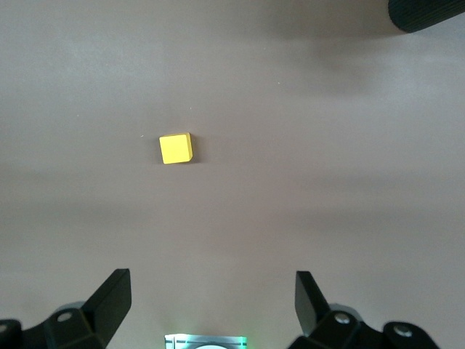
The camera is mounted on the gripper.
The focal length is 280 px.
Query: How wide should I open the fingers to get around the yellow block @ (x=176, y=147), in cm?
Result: Roughly 5.5 centimeters.
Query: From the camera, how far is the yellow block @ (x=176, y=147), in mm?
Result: Roughly 518 millimeters from the viewpoint.
